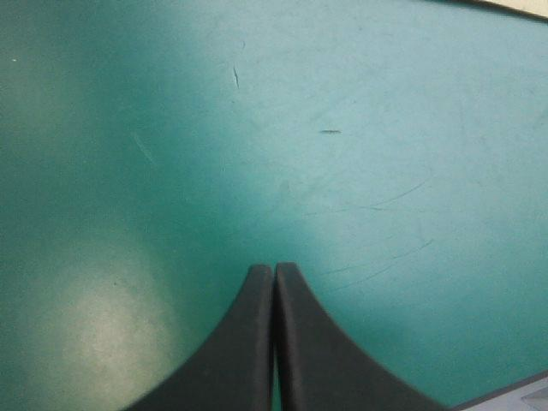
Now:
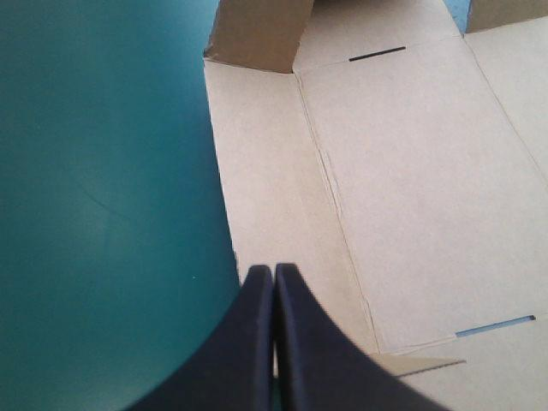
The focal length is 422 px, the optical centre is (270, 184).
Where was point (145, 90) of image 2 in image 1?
out of view
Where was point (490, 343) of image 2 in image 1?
[512, 98]
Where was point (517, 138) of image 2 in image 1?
out of view
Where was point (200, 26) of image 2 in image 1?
out of view
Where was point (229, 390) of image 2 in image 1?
on the gripper
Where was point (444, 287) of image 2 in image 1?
[443, 21]
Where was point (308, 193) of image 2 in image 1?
out of view
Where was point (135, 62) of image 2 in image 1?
out of view
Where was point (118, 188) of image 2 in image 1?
out of view
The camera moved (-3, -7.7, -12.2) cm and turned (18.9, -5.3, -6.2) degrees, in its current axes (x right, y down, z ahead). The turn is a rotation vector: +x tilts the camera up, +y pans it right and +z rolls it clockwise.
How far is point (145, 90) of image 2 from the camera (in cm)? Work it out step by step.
In image 1: out of view, so can't triangulate
Depth by eye ≈ 43.6 cm
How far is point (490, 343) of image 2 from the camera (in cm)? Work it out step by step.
In image 1: (512, 98)
Lens distortion: small
With the camera's turn undone = (512, 98) rotated by (-18.9, 5.3, 6.2) degrees = (567, 268)
Disparity in x = 567 - 490 = 77 px
Pixels from centre = 567 - 270 = 297 px
Depth = (focal length × move right - pixels from centre × move ahead) / disparity = (422 × (-3) - 297 × (-12.2)) / 77 = (-1266 - (-3623.4)) / 77 = 2357.4 / 77 = 30.6 cm
